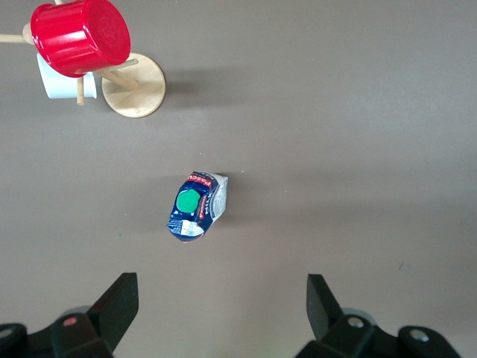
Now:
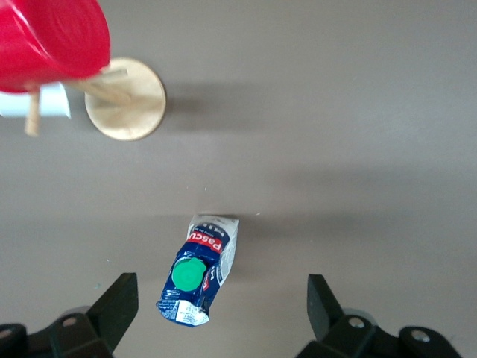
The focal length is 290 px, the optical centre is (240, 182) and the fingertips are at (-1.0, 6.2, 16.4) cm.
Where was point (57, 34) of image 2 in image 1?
[102, 37]
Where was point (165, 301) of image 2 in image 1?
[172, 221]
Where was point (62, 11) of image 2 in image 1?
[105, 24]
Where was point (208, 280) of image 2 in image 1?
[202, 206]
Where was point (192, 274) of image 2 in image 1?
[191, 200]
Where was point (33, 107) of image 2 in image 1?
[81, 87]
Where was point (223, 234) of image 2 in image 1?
[212, 178]
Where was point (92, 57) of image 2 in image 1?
[121, 51]
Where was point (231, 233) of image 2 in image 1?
[220, 182]
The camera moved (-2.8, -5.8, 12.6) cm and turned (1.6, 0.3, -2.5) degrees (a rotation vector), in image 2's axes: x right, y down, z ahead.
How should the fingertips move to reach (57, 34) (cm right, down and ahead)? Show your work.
In image 1: (102, 37)
Lens distortion: small
Without the rotation = (102, 37) rotated by (-1.6, -0.3, 2.5) degrees = (108, 41)
Shift in x = 108 - 57 = 51 px
Pixels from centre = 108 - 240 = -132 px
Depth = (focal length * move right - pixels from centre * move ahead) / shift = (290 * (-2.8) - (-132) * 12.6) / 51 = (-812 - (-1663.2)) / 51 = 851.2 / 51 = 16.7 cm
Right of the camera ≈ -10.7 cm
Down from the camera ≈ -8.7 cm
Offset = (right, down, depth) - fingertips = (-10.7, -8.7, 16.7) - (-1.0, 6.2, 16.4) = (-9.7, -14.9, 0.3) cm
Between the fingers? no
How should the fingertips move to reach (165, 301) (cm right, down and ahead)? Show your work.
In image 1: (172, 221)
Lens distortion: small
Without the rotation = (172, 221) rotated by (-1.6, -0.3, 2.5) degrees = (168, 226)
Shift in y = 226 - 301 = -75 px
Pixels from centre = 226 - 182 = 44 px
Depth = (focal length * move down - pixels from centre * move ahead) / shift = (290 * (-5.8) - 44 * 12.6) / (-75) = (-1682 - 554.4) / (-75) = -2236.4 / (-75) = 29.8 cm
Right of the camera ≈ -7.8 cm
Down from the camera ≈ 12.3 cm
Offset = (right, down, depth) - fingertips = (-7.8, 12.3, 29.8) - (-1.0, 6.2, 16.4) = (-6.8, 6.1, 13.4) cm
Between the fingers? no
